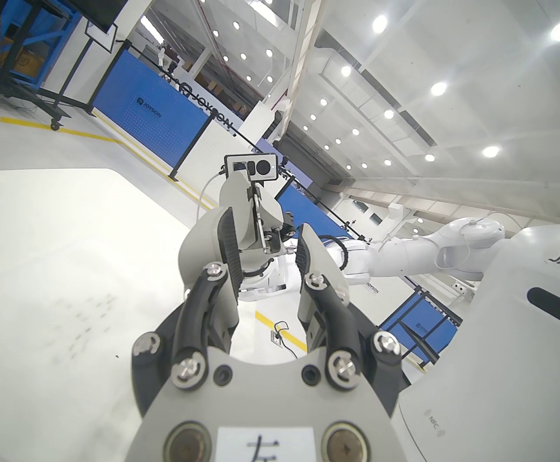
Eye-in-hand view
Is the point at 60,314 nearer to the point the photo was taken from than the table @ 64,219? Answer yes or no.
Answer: Yes
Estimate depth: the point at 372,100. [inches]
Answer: Approximately 164.5 in.
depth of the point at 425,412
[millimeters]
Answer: About 295 mm.
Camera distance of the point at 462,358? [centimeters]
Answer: I'd estimate 30.5 cm.
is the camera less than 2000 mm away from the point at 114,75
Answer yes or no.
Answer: No
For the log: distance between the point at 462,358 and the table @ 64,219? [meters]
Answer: Around 0.715 m.
